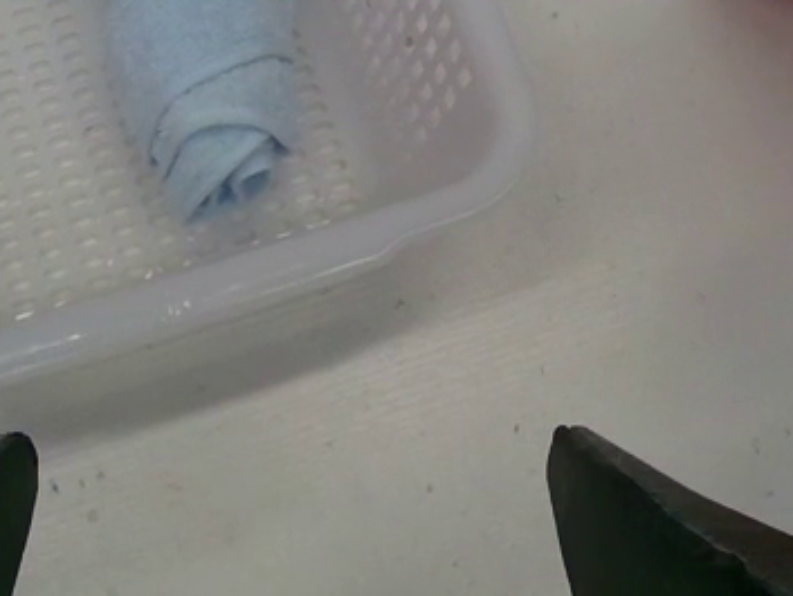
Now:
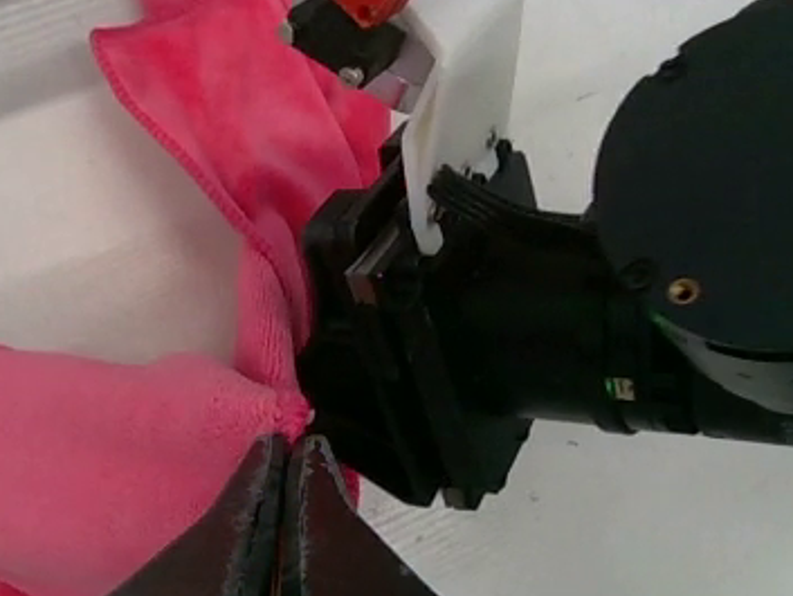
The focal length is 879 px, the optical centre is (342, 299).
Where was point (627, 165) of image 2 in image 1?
moved
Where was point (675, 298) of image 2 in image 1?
moved
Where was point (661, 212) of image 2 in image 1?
moved
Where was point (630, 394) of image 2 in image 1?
moved
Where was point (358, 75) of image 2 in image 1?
moved
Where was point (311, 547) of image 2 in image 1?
on the gripper
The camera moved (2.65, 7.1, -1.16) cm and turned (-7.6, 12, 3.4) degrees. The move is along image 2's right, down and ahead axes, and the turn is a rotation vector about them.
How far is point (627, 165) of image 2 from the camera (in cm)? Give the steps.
In image 1: it moved, so can't triangulate
Estimated depth ≈ 15.1 cm
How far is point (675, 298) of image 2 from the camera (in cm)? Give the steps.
In image 1: it moved, so can't triangulate
Estimated depth ≈ 14.3 cm
